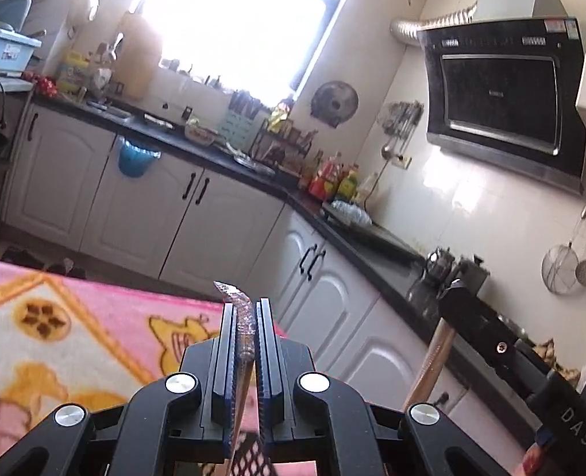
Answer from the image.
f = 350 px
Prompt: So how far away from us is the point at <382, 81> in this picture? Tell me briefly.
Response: About 2.15m from the camera.

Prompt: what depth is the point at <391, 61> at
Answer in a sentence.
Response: Its depth is about 2.13m.

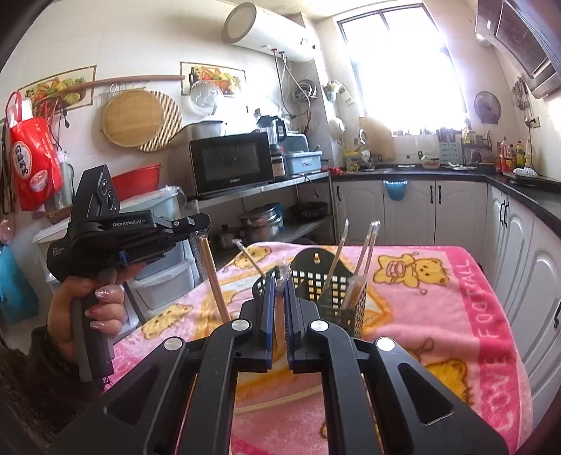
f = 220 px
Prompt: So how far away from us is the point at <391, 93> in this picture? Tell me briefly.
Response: About 1.61m from the camera.

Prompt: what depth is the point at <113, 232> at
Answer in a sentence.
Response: Its depth is about 0.14m.

